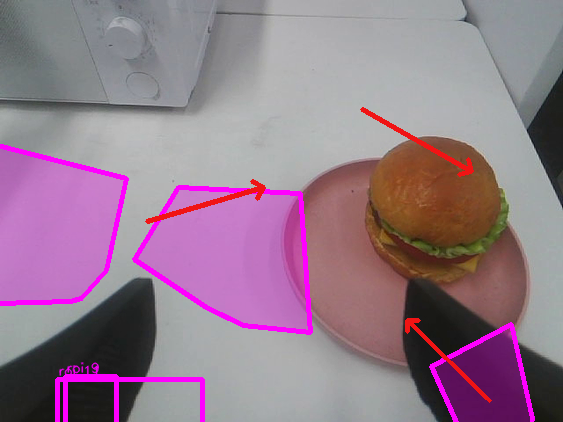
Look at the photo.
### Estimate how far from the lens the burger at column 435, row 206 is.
The burger at column 435, row 206 is at a depth of 334 mm.

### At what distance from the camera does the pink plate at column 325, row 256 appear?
In this image, the depth of the pink plate at column 325, row 256 is roughly 403 mm.

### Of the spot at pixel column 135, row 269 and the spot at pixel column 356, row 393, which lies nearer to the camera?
Of the spot at pixel column 135, row 269 and the spot at pixel column 356, row 393, the shallower in depth is the spot at pixel column 356, row 393.

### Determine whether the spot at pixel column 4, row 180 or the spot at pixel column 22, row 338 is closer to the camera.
The nearer to the camera, of the spot at pixel column 4, row 180 and the spot at pixel column 22, row 338, is the spot at pixel column 22, row 338.

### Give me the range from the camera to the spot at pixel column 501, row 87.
The range from the camera to the spot at pixel column 501, row 87 is 578 mm.

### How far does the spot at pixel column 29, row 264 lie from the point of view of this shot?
In camera coordinates, the spot at pixel column 29, row 264 has a depth of 398 mm.

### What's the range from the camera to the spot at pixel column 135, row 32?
From where the picture was taken, the spot at pixel column 135, row 32 is about 429 mm away.

